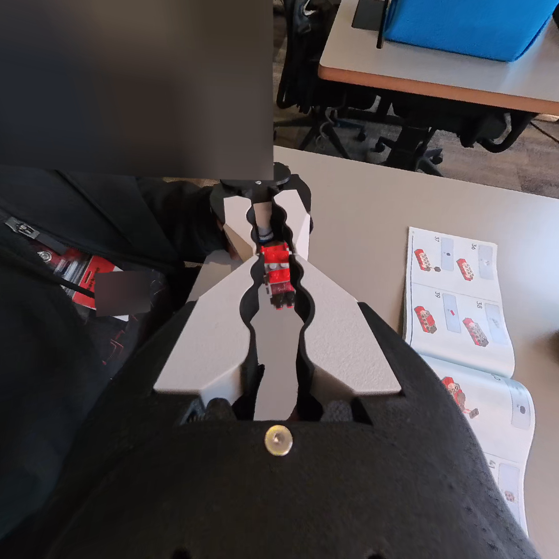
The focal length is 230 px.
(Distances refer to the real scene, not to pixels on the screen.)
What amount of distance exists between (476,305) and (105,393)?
1.318ft

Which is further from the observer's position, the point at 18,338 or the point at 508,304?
the point at 508,304

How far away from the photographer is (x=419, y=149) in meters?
1.31

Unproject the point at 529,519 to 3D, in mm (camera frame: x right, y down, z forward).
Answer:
(246, 236, 231)

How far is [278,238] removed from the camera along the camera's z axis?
0.25 metres

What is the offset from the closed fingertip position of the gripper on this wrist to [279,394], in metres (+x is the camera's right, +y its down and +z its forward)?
(0.002, 0.149, 0.122)

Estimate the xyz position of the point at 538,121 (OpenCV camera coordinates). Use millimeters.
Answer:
(1943, -1183, 1760)

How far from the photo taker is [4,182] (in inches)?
7.15

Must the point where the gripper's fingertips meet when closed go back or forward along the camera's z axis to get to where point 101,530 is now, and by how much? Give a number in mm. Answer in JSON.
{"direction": "back", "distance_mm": 114}

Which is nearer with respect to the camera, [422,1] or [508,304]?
[508,304]

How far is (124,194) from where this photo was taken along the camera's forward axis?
265 millimetres

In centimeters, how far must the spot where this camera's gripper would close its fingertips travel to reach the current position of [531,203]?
49.7

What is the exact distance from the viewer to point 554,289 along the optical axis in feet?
1.08

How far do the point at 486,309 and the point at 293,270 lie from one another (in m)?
0.33

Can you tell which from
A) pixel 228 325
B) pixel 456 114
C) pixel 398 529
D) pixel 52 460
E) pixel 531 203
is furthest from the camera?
pixel 456 114

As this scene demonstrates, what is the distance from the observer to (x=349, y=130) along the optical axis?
1.65 m

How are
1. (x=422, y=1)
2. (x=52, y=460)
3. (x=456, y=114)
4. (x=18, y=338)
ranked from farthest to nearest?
(x=456, y=114) → (x=422, y=1) → (x=52, y=460) → (x=18, y=338)

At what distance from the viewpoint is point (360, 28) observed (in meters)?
0.80

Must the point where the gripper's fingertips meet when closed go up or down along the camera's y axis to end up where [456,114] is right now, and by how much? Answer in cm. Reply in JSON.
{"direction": "up", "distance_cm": 58.5}

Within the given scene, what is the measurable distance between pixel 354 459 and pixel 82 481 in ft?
0.18

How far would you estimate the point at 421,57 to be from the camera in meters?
0.72

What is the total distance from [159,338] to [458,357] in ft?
1.11

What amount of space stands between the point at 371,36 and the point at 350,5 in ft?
0.78

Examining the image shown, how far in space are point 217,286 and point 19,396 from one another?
0.21 meters

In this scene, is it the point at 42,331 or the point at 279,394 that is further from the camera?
the point at 279,394

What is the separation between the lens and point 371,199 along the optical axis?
394mm

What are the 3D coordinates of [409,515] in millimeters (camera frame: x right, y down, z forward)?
(23, 42, 41)
